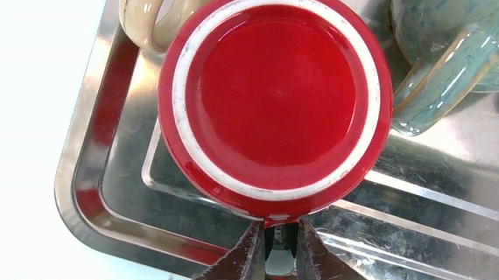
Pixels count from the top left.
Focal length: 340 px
If we keep only the pixel columns to the right of the red mug at (275,94)'s center, is the teal mug at (471,34)'s center kept? -> yes
From the camera's view, would pushing the teal mug at (471,34) on its right side make it slide toward the red mug at (275,94)? -> yes
